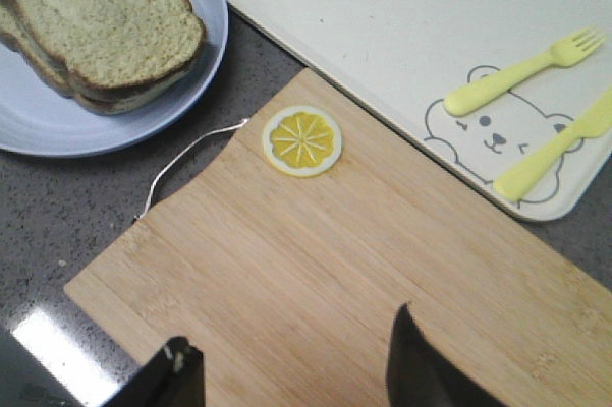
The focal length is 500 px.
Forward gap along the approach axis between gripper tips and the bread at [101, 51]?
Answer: That'd be 256 mm.
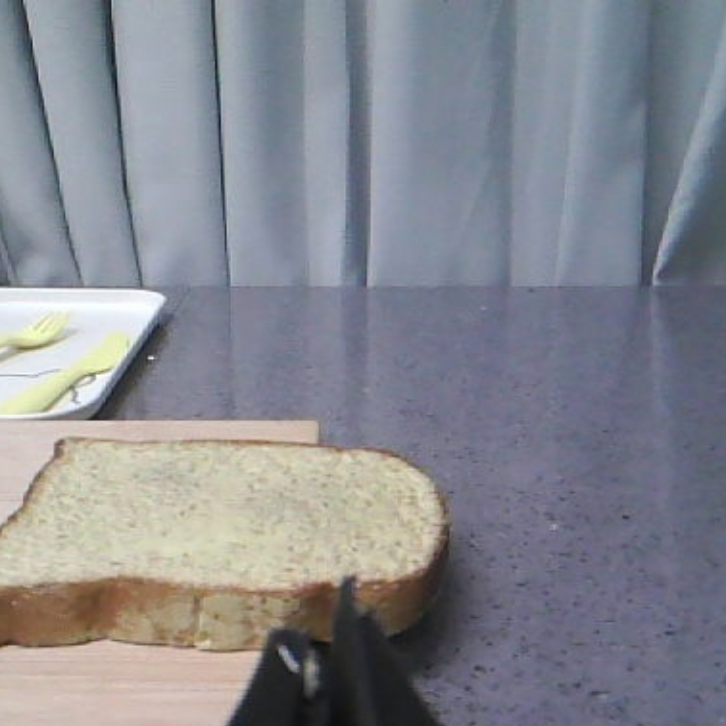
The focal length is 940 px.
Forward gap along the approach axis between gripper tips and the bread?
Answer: That'd be 158 mm.
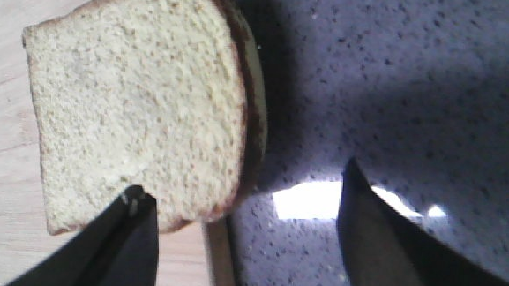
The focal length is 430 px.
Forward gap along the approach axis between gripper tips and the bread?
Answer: That'd be 85 mm.
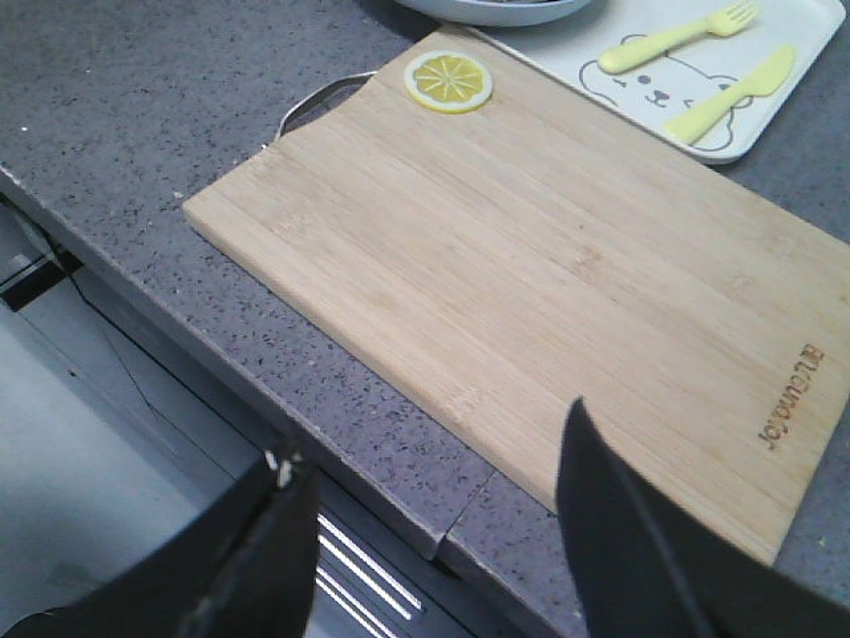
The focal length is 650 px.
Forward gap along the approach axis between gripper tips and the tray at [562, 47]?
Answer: That'd be 422 mm.
